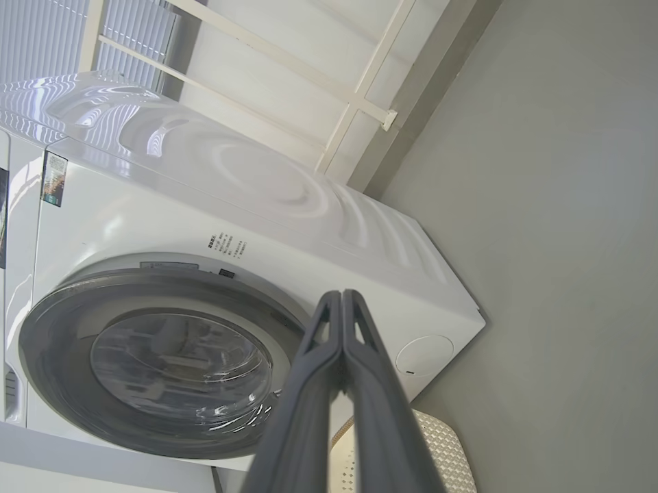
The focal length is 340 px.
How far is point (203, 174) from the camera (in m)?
0.47
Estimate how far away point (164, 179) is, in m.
0.41
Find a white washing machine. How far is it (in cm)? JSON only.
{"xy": [153, 245], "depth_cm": 42.2}
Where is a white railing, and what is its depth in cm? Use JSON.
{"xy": [348, 94], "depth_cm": 103.0}
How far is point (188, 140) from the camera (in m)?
0.53
